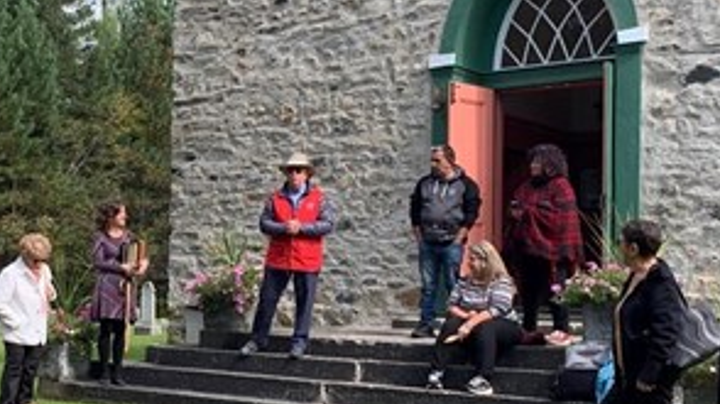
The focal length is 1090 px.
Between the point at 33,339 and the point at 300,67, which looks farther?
the point at 300,67

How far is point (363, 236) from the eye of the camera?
37.7ft

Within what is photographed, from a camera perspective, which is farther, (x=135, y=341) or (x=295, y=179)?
(x=135, y=341)

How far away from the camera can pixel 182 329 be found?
12.0 metres

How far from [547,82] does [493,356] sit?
12.7 feet

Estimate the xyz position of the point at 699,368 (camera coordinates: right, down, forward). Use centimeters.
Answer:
(196, 97, 651)

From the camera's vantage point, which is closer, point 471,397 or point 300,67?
point 471,397

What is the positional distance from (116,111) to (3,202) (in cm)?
538

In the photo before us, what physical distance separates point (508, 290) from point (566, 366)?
2.53ft

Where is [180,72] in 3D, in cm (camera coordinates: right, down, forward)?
(-213, -153, 1286)

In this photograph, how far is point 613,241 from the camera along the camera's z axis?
9.72 meters

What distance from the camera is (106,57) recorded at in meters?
34.9

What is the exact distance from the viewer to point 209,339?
9963 millimetres

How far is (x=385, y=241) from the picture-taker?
11.4 metres

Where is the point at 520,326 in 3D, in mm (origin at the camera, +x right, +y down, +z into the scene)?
(1215, 959, 8440)

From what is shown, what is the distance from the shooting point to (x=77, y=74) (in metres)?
35.4

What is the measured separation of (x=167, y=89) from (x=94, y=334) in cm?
2551

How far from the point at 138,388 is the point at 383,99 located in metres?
4.08

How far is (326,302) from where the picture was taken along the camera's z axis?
1166 centimetres

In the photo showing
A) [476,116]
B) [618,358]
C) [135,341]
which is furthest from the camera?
[135,341]

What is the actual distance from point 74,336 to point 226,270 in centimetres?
151

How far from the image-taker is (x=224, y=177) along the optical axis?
1246 cm

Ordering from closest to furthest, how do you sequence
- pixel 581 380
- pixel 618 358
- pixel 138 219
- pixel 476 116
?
pixel 618 358, pixel 581 380, pixel 476 116, pixel 138 219
